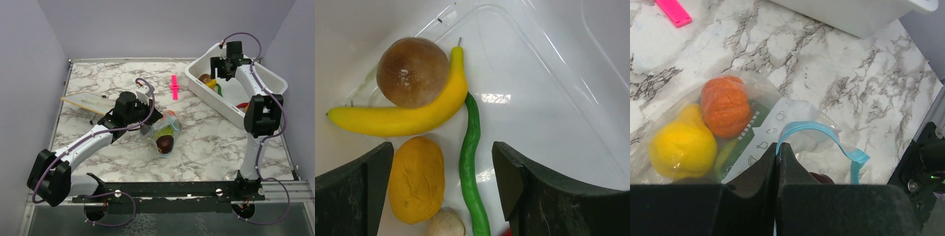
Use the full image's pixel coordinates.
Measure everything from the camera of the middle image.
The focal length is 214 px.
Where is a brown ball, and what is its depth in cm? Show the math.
Location: (412, 71)
Endpoints: (390, 101), (434, 43)
Size in pixels = √((434 − 390)² + (101 − 43)²) = 73 px
Physical size ≈ 7.2 cm
Depth = focal length × physical size / size in pixels = 214 × 7.2 / 73 = 21.1 cm
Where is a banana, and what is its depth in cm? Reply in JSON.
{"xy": [400, 118], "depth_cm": 21.9}
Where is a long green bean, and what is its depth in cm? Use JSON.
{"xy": [470, 162], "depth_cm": 23.9}
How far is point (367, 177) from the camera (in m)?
0.10
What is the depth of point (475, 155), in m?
0.26
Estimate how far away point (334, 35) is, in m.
0.24
